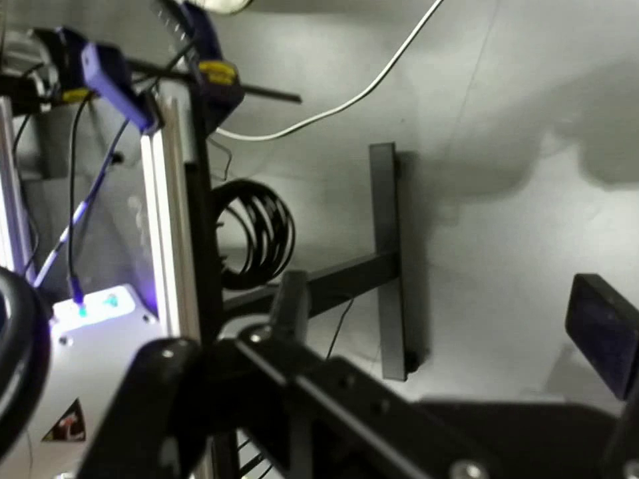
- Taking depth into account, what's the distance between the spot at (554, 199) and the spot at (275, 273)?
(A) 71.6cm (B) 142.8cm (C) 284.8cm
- (A) 71.6cm
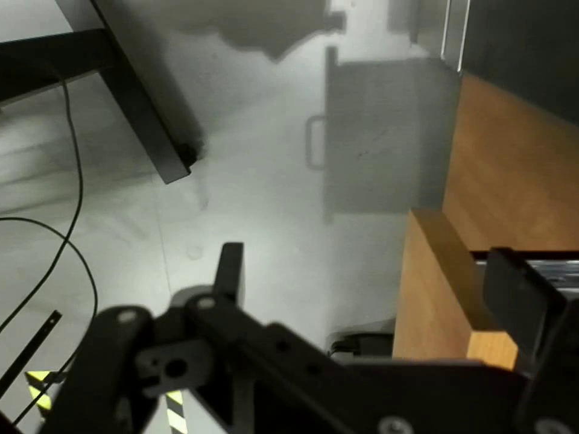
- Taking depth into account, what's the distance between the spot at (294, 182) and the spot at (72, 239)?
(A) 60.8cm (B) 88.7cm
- (A) 60.8cm
